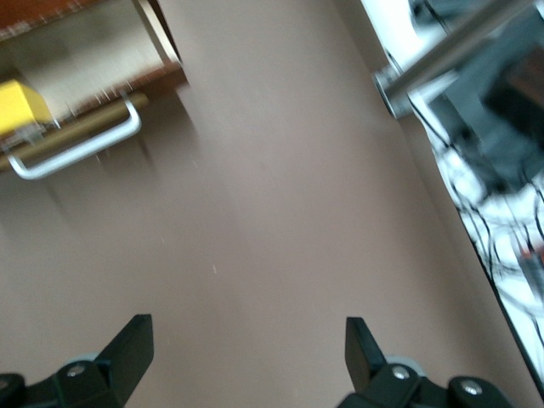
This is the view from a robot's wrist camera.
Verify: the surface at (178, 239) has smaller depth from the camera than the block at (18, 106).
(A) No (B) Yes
(A) No
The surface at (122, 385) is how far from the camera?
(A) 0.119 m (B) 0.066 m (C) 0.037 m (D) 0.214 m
(A) 0.119 m
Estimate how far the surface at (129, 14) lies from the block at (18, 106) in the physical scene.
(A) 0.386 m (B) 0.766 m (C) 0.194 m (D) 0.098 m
(C) 0.194 m
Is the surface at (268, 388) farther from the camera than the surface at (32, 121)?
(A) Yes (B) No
(A) Yes
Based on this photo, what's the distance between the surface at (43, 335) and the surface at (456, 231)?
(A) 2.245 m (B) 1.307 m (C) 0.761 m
(C) 0.761 m
